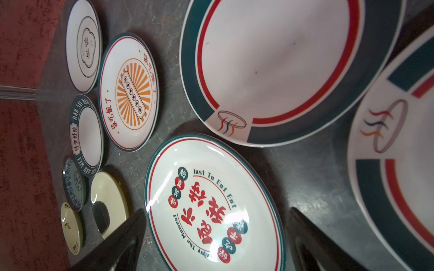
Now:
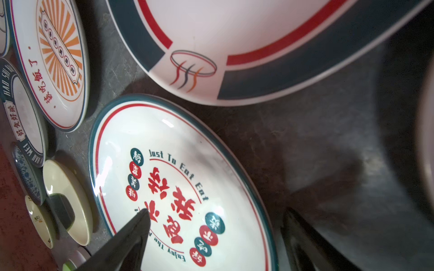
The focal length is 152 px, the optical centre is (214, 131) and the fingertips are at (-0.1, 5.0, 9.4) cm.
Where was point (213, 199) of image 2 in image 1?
[240, 206]
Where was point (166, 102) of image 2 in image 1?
[214, 140]
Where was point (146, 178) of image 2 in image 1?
[188, 190]
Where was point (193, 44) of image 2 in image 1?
[232, 108]
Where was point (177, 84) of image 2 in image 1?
[222, 130]
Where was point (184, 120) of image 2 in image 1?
[226, 152]
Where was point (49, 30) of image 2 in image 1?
[128, 82]
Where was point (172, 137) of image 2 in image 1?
[214, 161]
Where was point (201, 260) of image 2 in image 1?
[226, 257]
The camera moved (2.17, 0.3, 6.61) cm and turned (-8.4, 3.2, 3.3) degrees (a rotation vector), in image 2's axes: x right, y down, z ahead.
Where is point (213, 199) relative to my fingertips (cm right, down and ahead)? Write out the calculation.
In image 1: (240, 206)
Lens distortion: small, but non-square pixels can throw off triangulation
Depth by eye ≈ 11.2 cm
Right of the camera ≈ -0.1 cm
Down from the camera ≈ 4.7 cm
Offset = (right, down, depth) - fingertips = (-0.1, 4.7, 11.2) - (-0.1, 5.0, 9.4) = (0.0, -0.3, 1.8) cm
Between the fingers? no
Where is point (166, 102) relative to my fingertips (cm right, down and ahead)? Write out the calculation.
In image 1: (214, 140)
Lens distortion: small
Without the rotation = (214, 140) rotated by (8.4, -3.2, -3.3) degrees = (205, 118)
Parallax in x = 205 - 166 = 39 px
Pixels from centre = 205 - 214 = -9 px
Depth = (focal length × move right - pixels from centre × move ahead) / parallax = (152 × 2.17 - (-9) × 6.61) / 39 = (329.84 - (-59.49)) / 39 = 389.33 / 39 = 10.0 cm
Right of the camera = (x - centre x) × depth / focal length = (166 - 214) × 10.0 / 152 = -3.2 cm
Down from the camera = (y - centre y) × depth / focal length = (102 - 131) × 10.0 / 152 = -1.9 cm
Offset = (right, down, depth) - fingertips = (-3.2, -1.9, 10.0) - (-0.1, 5.0, 9.4) = (-3.1, -6.9, 0.6) cm
Between the fingers? no
